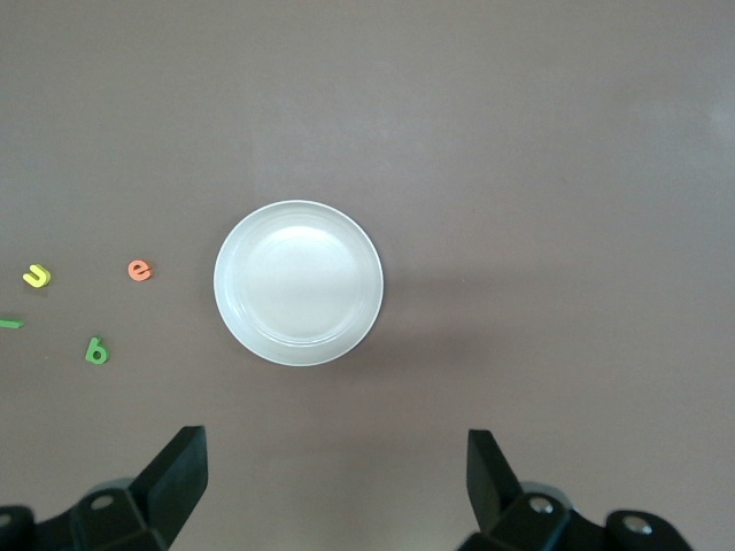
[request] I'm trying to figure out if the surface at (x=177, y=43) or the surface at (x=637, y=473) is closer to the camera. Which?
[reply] The surface at (x=177, y=43)
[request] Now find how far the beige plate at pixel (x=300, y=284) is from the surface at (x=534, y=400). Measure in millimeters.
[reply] 335 millimeters
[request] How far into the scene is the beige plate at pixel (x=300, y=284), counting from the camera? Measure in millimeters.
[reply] 544 millimeters
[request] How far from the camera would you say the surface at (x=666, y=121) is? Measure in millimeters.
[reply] 520 millimeters
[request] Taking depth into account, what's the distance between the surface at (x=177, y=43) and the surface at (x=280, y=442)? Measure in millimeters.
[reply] 501 millimeters
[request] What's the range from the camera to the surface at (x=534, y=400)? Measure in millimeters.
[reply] 572 millimeters
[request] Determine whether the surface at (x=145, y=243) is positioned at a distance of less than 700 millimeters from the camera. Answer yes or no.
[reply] Yes
